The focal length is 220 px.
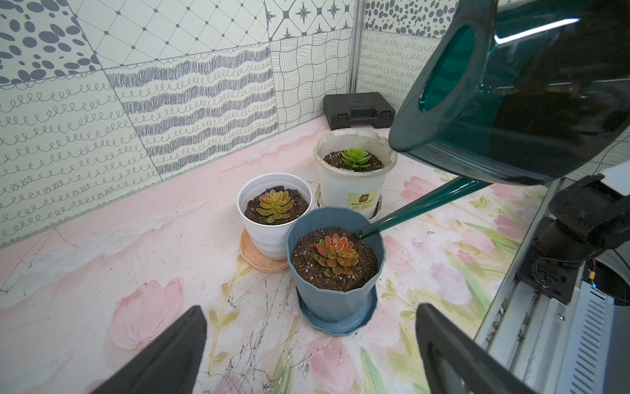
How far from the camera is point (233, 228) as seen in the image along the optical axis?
19.39 inches

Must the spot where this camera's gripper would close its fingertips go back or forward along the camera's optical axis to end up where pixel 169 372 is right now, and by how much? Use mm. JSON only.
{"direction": "back", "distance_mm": 22}

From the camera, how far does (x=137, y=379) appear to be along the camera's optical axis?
0.061m

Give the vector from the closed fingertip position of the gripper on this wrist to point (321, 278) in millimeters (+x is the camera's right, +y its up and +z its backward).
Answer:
(14, -61, -209)

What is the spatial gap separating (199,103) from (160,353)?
667 mm

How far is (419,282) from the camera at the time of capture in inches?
15.68

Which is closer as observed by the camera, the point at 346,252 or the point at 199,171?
the point at 346,252

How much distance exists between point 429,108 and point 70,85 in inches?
25.73

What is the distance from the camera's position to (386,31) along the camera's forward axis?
0.794 m

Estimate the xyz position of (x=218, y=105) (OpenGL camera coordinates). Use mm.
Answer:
(-272, 237, -651)

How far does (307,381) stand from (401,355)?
138 millimetres

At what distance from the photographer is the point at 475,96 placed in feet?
0.548

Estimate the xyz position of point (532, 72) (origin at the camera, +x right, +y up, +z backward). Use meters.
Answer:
(0.161, 0.081, -0.160)

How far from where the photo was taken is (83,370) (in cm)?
31.4

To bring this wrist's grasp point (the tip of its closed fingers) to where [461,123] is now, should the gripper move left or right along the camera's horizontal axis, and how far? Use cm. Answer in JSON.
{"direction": "right", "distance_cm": 12.0}

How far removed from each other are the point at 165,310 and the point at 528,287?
62.4 cm

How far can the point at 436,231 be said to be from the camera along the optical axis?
479mm

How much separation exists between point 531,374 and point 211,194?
660 millimetres

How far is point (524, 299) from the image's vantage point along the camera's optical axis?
14.61 inches

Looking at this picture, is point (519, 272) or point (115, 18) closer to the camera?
point (519, 272)

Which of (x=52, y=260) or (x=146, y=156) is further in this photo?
(x=146, y=156)

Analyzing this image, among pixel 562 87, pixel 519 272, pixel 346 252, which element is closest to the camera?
pixel 562 87

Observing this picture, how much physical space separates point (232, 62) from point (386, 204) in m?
0.556

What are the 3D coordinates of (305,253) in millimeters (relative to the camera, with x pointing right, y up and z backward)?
(-8, -87, -334)

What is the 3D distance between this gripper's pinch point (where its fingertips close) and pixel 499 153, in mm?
199

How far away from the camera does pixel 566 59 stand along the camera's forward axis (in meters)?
0.156

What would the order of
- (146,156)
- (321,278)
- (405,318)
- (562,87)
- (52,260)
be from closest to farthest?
(562,87) → (321,278) → (405,318) → (52,260) → (146,156)
